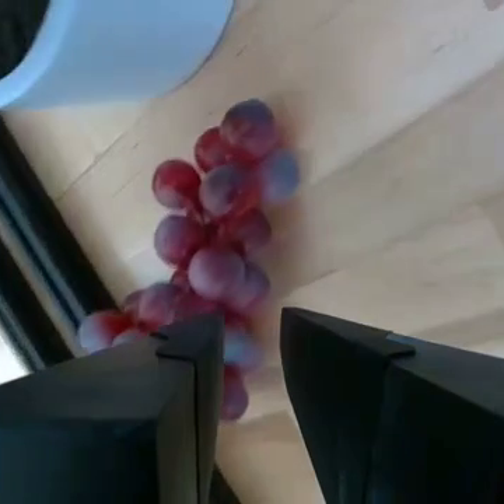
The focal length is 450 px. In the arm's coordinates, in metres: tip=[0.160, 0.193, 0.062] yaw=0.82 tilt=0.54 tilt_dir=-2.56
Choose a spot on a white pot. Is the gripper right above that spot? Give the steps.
White pot: pixel (116, 49)
Where the gripper would land: (321, 278)
Gap right in the image: about -0.040 m
Gap up in the image: about 0.069 m
Image right, in the arm's axes = (cos(yaw), sin(yaw)) = (cos(0.82), sin(0.82)) = (0.682, 0.731)
Image up, in the arm's axes = (-sin(yaw), cos(yaw)) = (-0.731, 0.682)
Move = gap right * image right + gap up * image up = -0.040 * (0.682, 0.731) + 0.069 * (-0.731, 0.682) = (-0.078, 0.018) m
Goal = tip + move = (0.160, 0.193) + (-0.078, 0.018) = (0.082, 0.211) m
Distance to move = sqrt((-0.078)^2 + 0.018^2) = 0.080 m
Lined up (within 0.02 m)? 0.080 >= 0.02, so no
